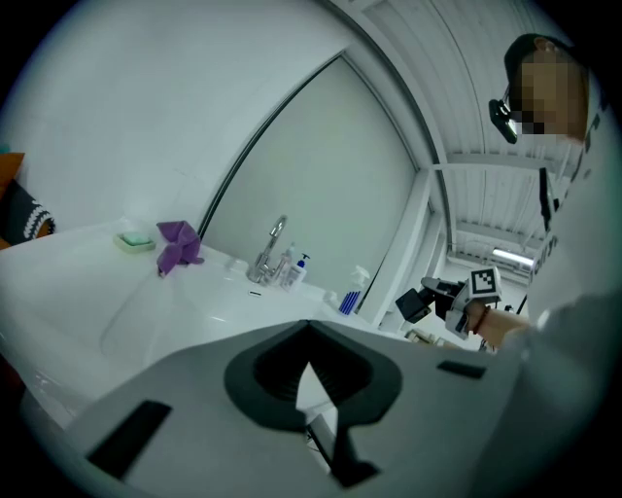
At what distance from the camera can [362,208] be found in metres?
1.106

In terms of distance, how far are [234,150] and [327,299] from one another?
80.7 cm

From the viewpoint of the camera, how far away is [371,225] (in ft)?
3.984

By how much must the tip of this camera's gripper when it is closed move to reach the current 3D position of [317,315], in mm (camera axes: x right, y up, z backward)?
(28, -231, -485)

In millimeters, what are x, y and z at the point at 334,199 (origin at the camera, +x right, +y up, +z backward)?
(172, 327, -938)

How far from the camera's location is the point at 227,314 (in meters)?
0.415

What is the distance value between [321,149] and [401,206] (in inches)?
46.84

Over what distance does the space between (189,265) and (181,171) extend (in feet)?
1.003

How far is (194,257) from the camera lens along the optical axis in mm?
378

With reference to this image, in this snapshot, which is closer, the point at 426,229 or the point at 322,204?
the point at 322,204

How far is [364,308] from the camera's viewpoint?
1447mm

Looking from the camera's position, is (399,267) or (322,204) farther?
(399,267)

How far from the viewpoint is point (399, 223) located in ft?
4.926

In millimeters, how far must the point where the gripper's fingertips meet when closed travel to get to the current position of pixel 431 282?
364

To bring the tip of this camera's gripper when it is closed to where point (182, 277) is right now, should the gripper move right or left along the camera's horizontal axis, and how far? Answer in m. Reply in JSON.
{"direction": "left", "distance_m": 0.362}

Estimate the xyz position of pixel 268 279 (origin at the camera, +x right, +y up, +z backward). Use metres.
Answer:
(-0.151, -0.115, -0.536)

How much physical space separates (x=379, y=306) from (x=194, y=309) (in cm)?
151.2

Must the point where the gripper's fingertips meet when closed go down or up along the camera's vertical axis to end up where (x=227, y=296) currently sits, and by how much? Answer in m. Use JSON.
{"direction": "down", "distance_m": 0.096}

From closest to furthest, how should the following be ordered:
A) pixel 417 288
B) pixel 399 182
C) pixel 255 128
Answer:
pixel 255 128 → pixel 399 182 → pixel 417 288

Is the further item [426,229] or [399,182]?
[426,229]

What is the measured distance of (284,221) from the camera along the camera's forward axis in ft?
1.379

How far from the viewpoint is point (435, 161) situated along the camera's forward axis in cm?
140.9

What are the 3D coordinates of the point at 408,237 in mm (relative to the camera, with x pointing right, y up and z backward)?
(1061, 120, -1387)

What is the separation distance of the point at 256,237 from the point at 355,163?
86.0cm

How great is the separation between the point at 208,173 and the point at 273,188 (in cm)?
34.9

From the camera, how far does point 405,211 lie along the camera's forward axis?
1.490 meters

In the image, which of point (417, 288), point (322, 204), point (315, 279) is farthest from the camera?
point (417, 288)
